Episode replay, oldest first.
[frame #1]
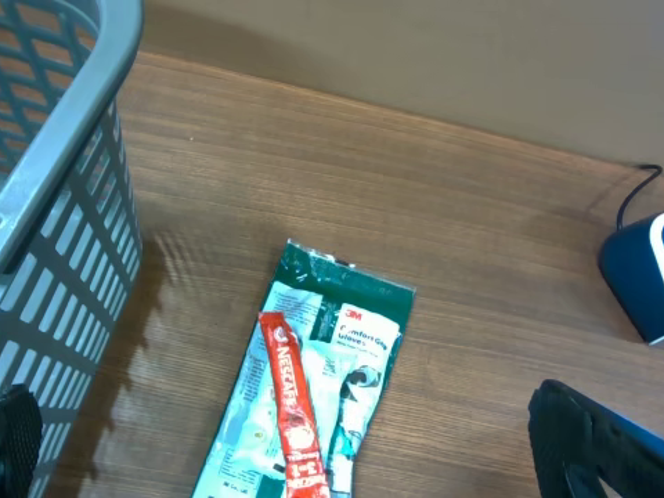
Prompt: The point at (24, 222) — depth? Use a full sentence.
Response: The point at (24, 222) has a depth from the camera of 5.8 in.

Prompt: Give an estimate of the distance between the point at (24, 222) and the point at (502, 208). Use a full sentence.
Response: The segment joining the point at (24, 222) and the point at (502, 208) has a length of 19.3 in.

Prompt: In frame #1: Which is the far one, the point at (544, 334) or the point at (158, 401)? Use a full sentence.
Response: When the point at (544, 334) and the point at (158, 401) are compared by camera distance, the farther is the point at (544, 334).

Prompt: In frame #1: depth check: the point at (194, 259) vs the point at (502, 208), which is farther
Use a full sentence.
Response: Between the point at (194, 259) and the point at (502, 208), the greater distance from the camera belongs to the point at (502, 208).

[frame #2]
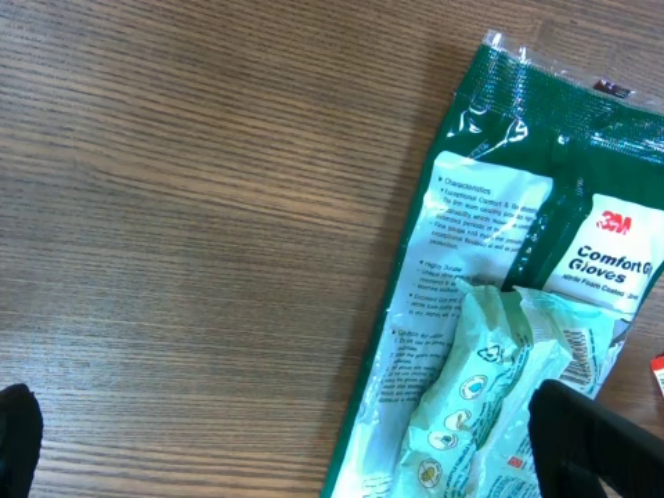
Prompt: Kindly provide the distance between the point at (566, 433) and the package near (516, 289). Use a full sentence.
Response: The straight-line distance between the point at (566, 433) and the package near (516, 289) is 4.8 in.

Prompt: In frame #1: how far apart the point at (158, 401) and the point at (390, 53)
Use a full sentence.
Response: The distance separating the point at (158, 401) and the point at (390, 53) is roughly 16.7 in.

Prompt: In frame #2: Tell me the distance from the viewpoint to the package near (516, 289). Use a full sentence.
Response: The package near (516, 289) is at a depth of 7.9 in.

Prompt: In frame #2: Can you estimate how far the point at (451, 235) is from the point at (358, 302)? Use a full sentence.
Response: The distance of the point at (358, 302) from the point at (451, 235) is about 1.9 in.

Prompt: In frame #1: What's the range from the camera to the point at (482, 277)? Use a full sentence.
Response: In camera coordinates, the point at (482, 277) has a depth of 19.4 in.

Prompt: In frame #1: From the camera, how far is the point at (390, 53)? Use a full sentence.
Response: The point at (390, 53) sits 19.4 in from the camera.

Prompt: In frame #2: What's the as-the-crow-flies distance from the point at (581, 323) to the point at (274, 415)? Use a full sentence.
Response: The straight-line distance between the point at (581, 323) and the point at (274, 415) is 5.6 in.

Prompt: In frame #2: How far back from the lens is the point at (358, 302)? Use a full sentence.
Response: The camera is separated from the point at (358, 302) by 8.0 in.

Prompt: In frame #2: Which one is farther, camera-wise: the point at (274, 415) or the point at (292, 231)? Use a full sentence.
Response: Of the point at (274, 415) and the point at (292, 231), the one farther from the camera is the point at (274, 415).

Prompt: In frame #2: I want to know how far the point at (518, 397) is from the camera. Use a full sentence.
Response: The camera depth at the point at (518, 397) is 7.6 in.

